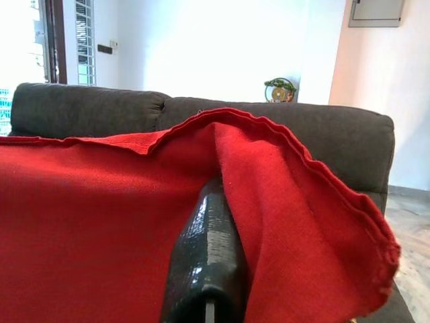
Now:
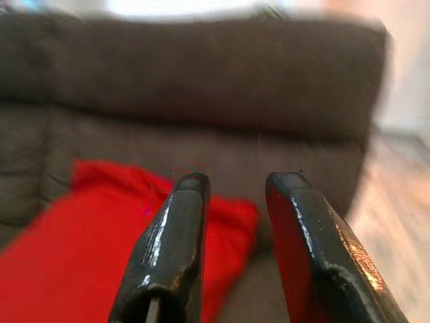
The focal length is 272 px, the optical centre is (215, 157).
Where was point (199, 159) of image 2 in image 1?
hidden
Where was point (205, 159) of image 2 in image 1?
hidden
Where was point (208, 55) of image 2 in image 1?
hidden
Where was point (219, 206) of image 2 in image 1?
hidden
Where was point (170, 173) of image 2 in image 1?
hidden
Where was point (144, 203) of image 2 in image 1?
hidden
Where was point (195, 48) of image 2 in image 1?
hidden
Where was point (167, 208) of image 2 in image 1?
on the gripper
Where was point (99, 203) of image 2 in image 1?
hidden
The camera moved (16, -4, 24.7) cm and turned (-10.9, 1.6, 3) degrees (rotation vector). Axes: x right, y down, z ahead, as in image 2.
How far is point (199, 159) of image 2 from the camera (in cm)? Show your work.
Match in image 1: hidden, so can't triangulate
Depth by eye: about 51.7 cm
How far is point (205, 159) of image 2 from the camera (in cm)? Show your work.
Match in image 1: hidden, so can't triangulate
Depth by eye: about 51.3 cm
